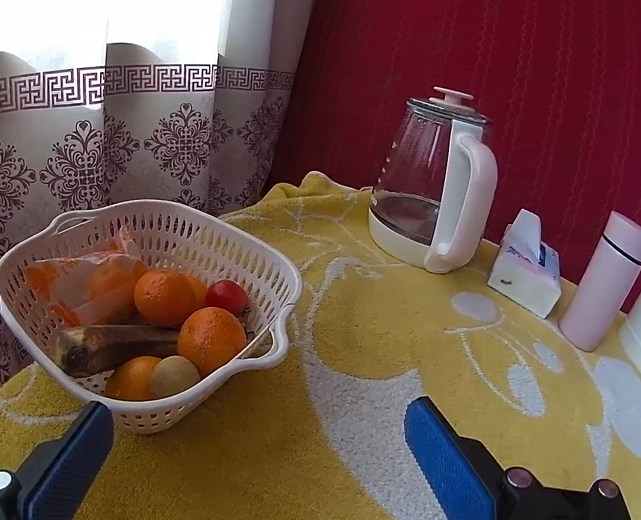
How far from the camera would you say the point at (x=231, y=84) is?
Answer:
683 millimetres
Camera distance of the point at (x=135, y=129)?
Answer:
540 millimetres
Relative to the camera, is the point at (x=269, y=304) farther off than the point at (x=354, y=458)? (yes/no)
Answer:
yes
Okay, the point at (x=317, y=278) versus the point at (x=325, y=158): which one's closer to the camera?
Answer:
the point at (x=317, y=278)
